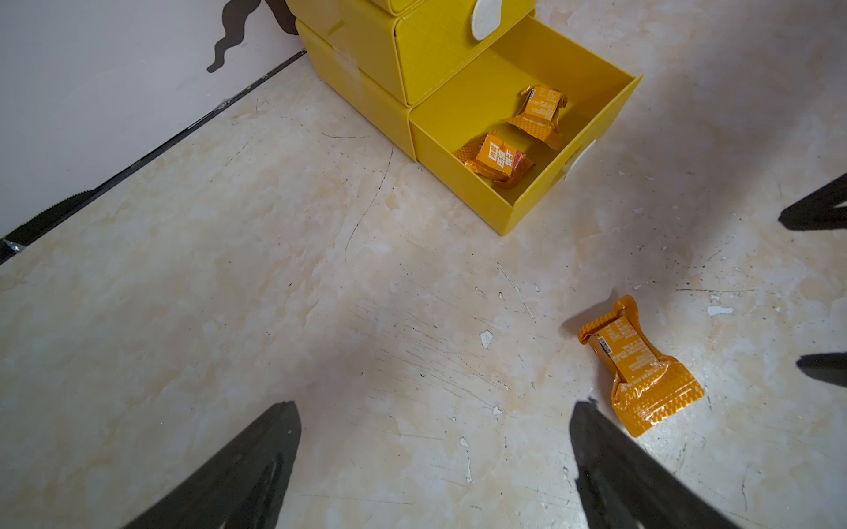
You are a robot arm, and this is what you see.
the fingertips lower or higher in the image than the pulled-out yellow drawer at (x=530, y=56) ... lower
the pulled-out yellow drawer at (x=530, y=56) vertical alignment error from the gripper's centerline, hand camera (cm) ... up 12.5
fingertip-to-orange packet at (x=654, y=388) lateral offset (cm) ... right 17.6
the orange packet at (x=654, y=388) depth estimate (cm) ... 22.9
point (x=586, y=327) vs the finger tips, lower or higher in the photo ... higher
